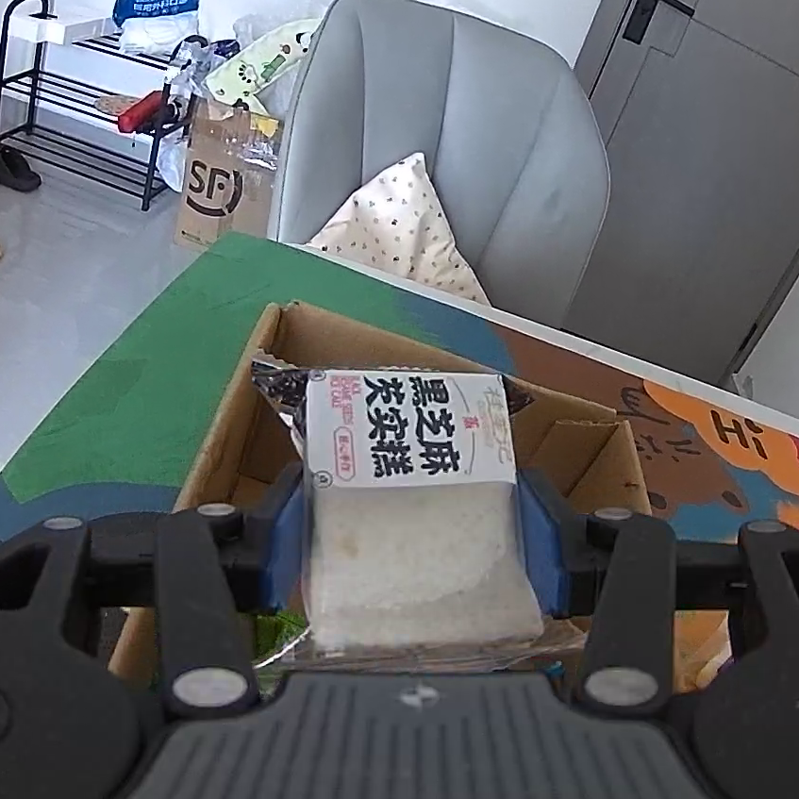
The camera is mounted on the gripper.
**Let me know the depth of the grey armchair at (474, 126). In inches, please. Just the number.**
34.7

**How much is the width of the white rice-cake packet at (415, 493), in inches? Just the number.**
1.5

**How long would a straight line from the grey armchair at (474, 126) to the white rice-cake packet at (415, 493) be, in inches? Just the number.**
31.7

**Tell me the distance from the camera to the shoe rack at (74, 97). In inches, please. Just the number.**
74.4

